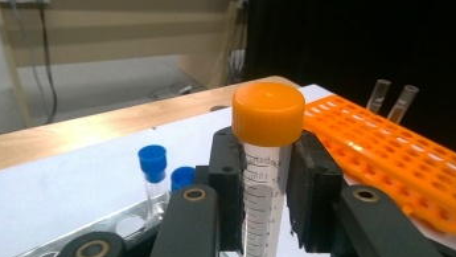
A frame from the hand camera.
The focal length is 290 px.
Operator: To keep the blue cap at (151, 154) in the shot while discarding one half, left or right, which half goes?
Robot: Right.
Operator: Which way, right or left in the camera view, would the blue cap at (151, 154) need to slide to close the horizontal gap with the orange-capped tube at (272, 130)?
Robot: Right.
